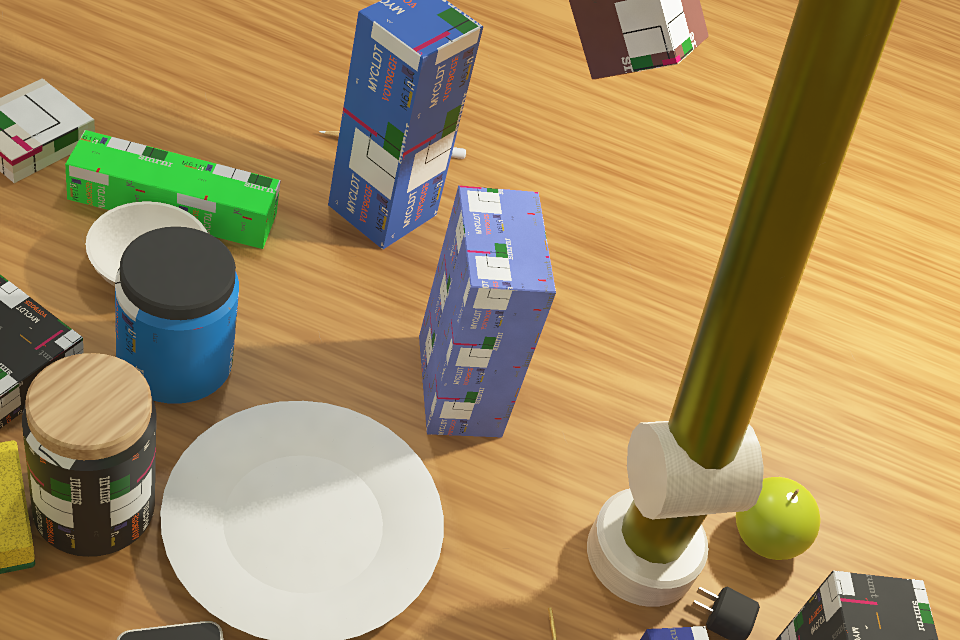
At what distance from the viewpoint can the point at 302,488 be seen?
921 mm

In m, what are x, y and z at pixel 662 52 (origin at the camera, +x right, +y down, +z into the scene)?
(0.135, -0.198, 0.927)

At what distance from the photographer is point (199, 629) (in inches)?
32.65

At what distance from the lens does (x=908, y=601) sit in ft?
2.517

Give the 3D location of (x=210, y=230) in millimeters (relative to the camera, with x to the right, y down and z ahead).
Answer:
(-228, -76, 1063)

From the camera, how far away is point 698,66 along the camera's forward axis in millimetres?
1377

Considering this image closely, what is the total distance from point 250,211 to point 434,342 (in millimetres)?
201

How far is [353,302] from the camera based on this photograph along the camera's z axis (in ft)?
3.455

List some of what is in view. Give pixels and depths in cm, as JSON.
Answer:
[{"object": "plug", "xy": [729, 613], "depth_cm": 90.1}]

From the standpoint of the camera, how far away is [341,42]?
1.277 m

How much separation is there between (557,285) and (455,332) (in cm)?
24.2

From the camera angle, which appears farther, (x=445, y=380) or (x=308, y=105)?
(x=308, y=105)

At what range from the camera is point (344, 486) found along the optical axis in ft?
3.048

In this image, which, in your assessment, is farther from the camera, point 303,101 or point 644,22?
point 303,101

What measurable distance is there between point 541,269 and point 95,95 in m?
0.513

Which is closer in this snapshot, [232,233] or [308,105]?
[232,233]

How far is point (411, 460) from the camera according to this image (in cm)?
94.4

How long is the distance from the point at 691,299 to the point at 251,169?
415 mm
